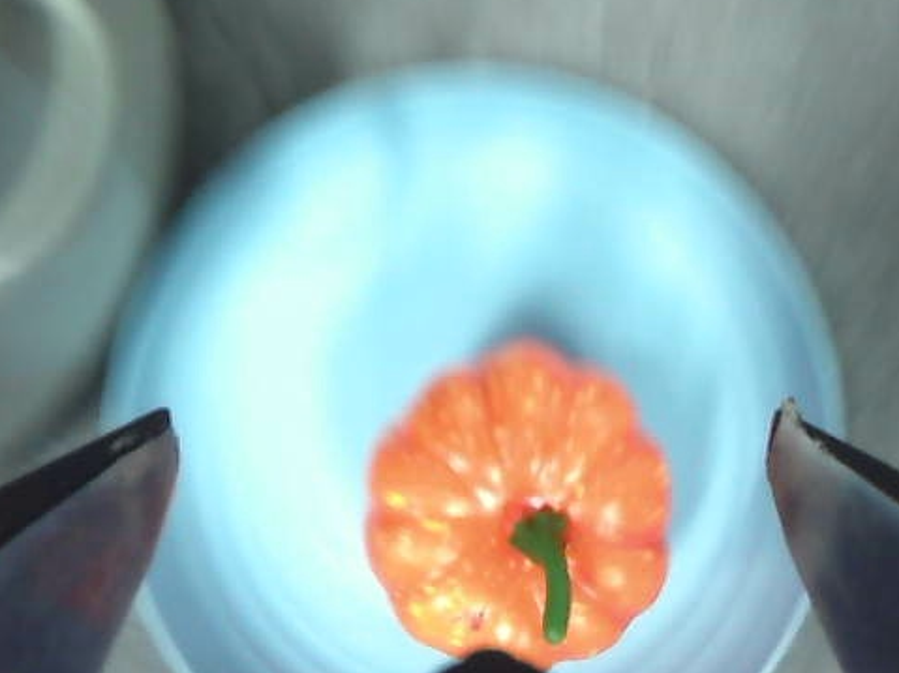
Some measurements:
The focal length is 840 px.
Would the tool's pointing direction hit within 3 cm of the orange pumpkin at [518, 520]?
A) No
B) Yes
A
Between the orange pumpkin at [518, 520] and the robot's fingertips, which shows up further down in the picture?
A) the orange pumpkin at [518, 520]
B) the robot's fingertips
A
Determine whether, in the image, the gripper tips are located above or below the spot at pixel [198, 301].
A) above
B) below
B
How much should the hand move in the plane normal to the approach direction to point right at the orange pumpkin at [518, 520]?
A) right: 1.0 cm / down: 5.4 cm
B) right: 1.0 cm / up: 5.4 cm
A
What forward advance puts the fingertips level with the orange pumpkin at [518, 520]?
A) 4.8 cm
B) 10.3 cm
A
